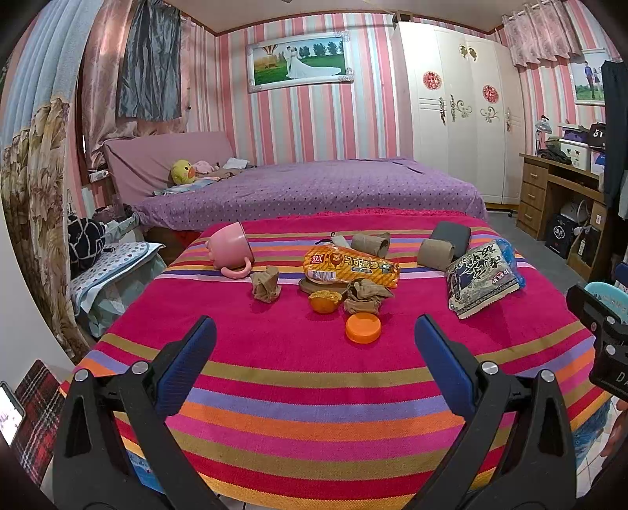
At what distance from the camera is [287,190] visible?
1.19m

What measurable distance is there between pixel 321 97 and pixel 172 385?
3.17 metres

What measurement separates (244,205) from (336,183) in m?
0.48

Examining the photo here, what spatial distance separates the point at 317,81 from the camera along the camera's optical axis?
8.107 feet

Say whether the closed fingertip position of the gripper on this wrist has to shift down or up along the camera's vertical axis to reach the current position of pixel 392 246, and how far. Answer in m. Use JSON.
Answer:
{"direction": "up", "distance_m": 0.040}

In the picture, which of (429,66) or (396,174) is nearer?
(396,174)

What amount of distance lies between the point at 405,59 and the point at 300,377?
2.76 meters

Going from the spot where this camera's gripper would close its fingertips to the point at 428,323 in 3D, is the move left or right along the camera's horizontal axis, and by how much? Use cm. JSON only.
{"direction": "right", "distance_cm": 5.1}

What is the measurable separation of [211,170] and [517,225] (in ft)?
10.29

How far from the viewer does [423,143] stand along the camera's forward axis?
6.984 ft

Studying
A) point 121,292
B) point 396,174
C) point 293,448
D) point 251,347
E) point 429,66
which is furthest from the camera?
point 429,66

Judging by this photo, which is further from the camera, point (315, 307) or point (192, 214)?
point (192, 214)

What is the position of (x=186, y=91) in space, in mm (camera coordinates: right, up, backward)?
(-1276, 1578, -1792)

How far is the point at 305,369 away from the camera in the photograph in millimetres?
218

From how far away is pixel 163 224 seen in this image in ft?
4.11

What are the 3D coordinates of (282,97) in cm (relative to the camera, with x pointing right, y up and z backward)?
(-40.3, 191.9, -260.6)

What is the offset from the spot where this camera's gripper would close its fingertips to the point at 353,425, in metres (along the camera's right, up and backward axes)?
(0.032, -0.109, -0.028)

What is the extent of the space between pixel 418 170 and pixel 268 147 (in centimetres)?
209.3

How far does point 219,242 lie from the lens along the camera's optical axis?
1.274 feet

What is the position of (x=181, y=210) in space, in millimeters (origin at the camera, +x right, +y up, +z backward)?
(-765, 223, -1234)

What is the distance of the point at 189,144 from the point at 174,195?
97.4 centimetres

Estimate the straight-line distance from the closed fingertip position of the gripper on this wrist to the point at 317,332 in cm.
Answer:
14.7

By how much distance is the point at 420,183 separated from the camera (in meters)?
1.11

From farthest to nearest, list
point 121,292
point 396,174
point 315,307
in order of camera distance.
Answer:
point 396,174 > point 121,292 > point 315,307

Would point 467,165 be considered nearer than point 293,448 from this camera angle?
No

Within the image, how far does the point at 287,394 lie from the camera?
0.19 m

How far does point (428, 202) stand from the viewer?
1052mm
